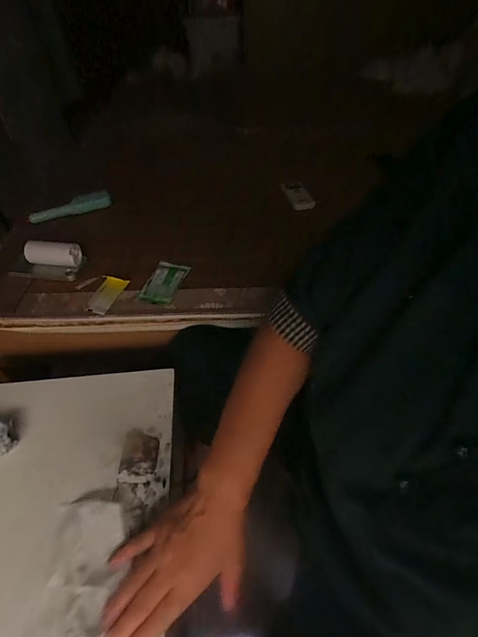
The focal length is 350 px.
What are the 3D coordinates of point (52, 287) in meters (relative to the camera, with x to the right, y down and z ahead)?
(-0.356, -0.059, 0.660)

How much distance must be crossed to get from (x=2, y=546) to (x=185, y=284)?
0.466m

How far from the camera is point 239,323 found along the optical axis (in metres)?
0.643

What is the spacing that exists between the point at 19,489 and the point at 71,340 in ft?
0.988

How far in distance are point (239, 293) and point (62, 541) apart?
439mm

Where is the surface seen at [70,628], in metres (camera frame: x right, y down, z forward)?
(-0.159, 0.294, 0.328)

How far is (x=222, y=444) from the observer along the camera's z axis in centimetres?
35.3

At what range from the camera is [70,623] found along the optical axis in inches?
12.98

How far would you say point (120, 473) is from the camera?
43.4 cm

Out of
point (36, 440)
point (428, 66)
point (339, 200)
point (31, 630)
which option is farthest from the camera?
point (339, 200)

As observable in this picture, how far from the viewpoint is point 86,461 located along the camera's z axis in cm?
44.3

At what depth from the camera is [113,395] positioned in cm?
50.1

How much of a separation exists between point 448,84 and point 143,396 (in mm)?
686

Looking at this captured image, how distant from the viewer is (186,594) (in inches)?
12.76

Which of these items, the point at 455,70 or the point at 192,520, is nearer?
the point at 192,520

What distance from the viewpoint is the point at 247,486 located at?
339mm

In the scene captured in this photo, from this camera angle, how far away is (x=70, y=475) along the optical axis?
1.414 feet

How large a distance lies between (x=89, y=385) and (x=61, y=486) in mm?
138

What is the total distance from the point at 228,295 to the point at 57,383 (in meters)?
0.314

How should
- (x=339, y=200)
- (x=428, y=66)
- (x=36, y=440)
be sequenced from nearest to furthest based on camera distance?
(x=36, y=440), (x=428, y=66), (x=339, y=200)

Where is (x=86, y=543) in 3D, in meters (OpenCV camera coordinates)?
(-0.166, 0.244, 0.375)

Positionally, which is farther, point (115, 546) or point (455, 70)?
point (455, 70)
